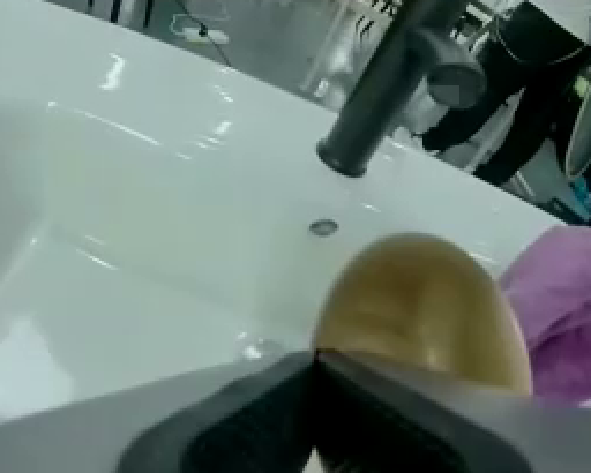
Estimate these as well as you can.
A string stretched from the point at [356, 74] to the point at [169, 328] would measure 192.1 cm.
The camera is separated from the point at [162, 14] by 135.2 cm.
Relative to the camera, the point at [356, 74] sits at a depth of 182.9 cm.
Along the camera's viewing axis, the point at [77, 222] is 22.9 cm out.
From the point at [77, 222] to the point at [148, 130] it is 8.8 cm.
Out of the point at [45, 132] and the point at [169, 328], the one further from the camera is the point at [169, 328].
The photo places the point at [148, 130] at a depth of 20.9 cm.
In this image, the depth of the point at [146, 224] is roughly 23.0 cm.
